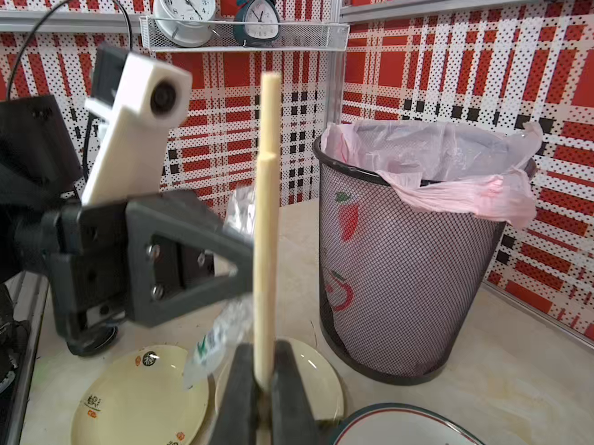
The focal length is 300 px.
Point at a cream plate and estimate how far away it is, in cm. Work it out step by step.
Location: (138, 418)
Opposite edges: (77, 408), (206, 408)
Apparent size = 206 - 77 = 129 px
Actual size: about 15.0 cm
Distance from the camera = focal length * actual size / apparent size = 300 * 15.0 / 129 = 34.9 cm
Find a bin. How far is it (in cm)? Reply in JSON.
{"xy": [406, 260], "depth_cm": 32.1}
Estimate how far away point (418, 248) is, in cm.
31.2
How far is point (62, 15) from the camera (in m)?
0.522
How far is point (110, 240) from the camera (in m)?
0.160
